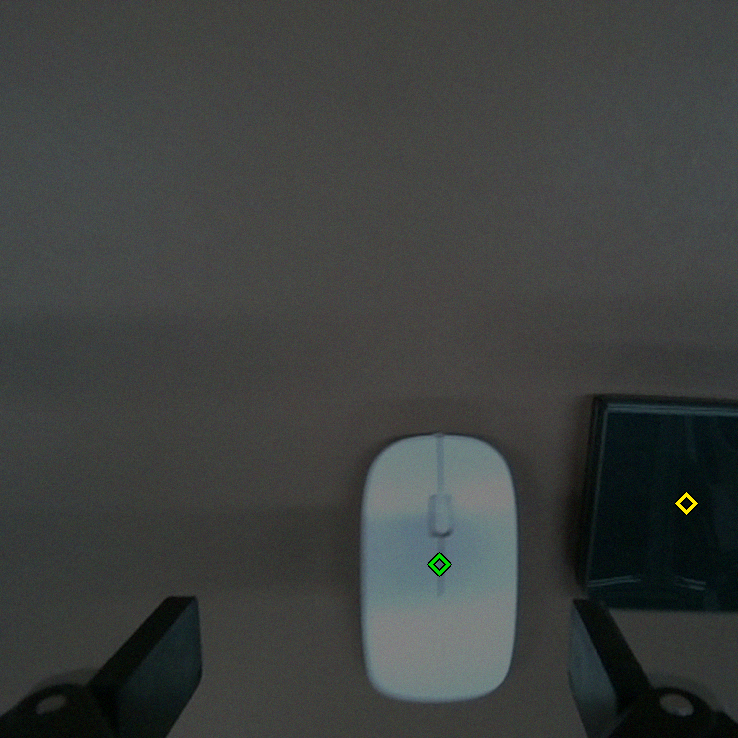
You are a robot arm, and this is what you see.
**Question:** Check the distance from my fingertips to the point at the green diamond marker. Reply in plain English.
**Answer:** Estimated at 6.5 centimeters.

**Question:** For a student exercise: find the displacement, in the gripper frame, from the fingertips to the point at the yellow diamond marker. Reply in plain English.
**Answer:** The point at the yellow diamond marker is 10.7 centimeters right, 1.7 centimeters up and 6.9 centimeters forward.

